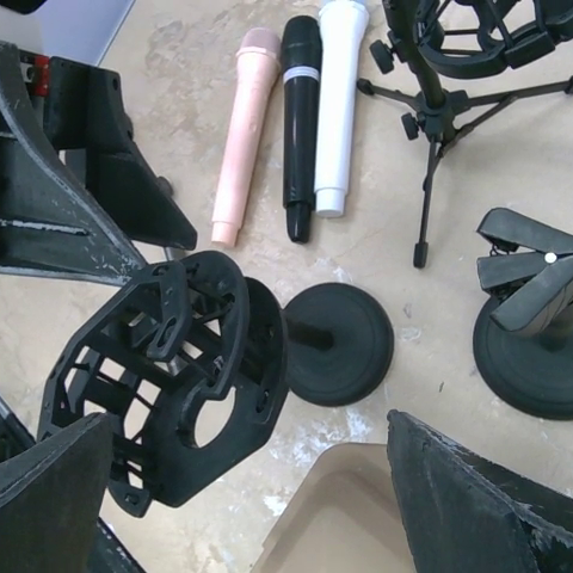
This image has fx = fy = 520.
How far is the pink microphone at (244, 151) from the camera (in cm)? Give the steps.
Physical span ≈ 21.9 cm
Edges: (230, 246), (263, 29)
Span in the image = √((263 - 230)² + (246 - 29)²) = 219 px
Depth = focal length × physical span / span in the image = 520 × 21.9 / 219 = 52.0 cm
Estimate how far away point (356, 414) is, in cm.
44.2
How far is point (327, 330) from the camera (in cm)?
45.2
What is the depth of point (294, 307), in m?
0.471
